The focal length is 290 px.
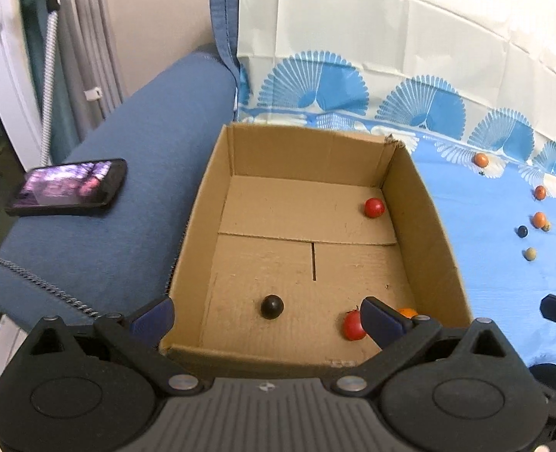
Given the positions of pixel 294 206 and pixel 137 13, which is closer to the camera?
pixel 294 206

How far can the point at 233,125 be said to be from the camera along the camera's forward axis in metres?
0.42

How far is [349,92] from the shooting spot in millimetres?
634

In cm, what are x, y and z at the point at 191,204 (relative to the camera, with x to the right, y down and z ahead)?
(-11.9, -3.0, 38.1)

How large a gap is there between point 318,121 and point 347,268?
432 millimetres

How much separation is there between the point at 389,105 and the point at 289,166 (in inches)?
14.69

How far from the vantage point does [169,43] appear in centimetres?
75.0

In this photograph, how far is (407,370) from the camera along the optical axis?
62 millimetres

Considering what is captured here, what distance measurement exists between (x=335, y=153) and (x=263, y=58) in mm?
338

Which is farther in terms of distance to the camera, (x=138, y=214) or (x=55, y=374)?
(x=138, y=214)

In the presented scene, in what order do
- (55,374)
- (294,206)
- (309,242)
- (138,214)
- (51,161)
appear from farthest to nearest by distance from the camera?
(51,161)
(294,206)
(309,242)
(138,214)
(55,374)

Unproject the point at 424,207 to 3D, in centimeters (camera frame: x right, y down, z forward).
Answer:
(19.4, -2.5, 34.3)

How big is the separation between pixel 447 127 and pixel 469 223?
1.069ft

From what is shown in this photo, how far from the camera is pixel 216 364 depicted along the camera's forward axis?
0.681 ft

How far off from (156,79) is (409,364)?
2.061 feet

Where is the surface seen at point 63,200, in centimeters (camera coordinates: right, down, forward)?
(-22.3, -2.8, 23.6)

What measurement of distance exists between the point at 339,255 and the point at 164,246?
235 millimetres

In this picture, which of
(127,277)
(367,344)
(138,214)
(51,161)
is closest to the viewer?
(127,277)

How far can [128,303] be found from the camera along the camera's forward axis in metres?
0.24

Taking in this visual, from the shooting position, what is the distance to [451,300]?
25.8 cm

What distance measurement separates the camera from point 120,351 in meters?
0.07

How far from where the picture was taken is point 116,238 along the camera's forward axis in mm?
253

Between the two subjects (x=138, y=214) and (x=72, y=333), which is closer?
(x=72, y=333)
